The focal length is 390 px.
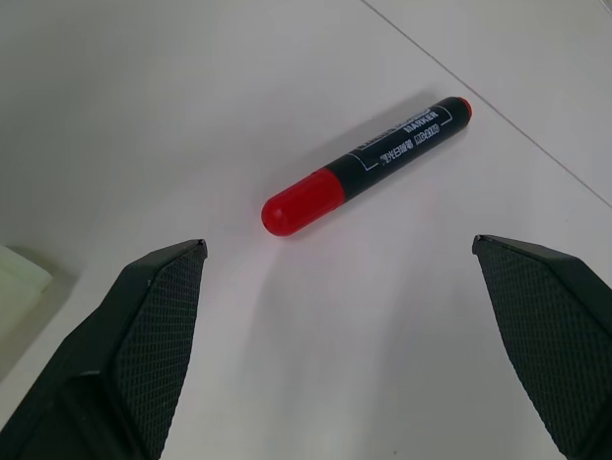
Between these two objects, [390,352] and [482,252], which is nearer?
[482,252]

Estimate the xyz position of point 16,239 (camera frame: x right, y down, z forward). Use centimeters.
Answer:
(-10.0, 0.3, 13.2)

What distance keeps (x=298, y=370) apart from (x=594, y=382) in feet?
0.33

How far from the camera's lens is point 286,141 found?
0.596 feet

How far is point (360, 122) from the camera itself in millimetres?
200

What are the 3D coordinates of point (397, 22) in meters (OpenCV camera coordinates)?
(0.056, -0.127, 0.238)

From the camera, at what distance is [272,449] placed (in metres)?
0.13

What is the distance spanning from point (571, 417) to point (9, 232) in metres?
0.17

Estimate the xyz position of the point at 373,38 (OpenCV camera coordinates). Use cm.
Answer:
(3.9, -11.1, 22.5)

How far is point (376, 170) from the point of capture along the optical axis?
0.564ft

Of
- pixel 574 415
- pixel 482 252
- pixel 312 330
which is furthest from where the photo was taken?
pixel 312 330

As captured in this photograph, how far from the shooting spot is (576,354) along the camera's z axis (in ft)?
0.21

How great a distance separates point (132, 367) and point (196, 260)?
4.0 centimetres

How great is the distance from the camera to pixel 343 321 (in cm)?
15.8

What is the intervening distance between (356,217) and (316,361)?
66 millimetres

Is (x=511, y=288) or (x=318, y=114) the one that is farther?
(x=318, y=114)

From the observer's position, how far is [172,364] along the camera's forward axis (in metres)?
0.08

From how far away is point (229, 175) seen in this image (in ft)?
0.55

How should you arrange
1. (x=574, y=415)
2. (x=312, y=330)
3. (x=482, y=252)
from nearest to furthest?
(x=574, y=415) → (x=482, y=252) → (x=312, y=330)

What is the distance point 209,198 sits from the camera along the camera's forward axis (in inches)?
6.27

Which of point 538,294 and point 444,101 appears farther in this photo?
point 444,101
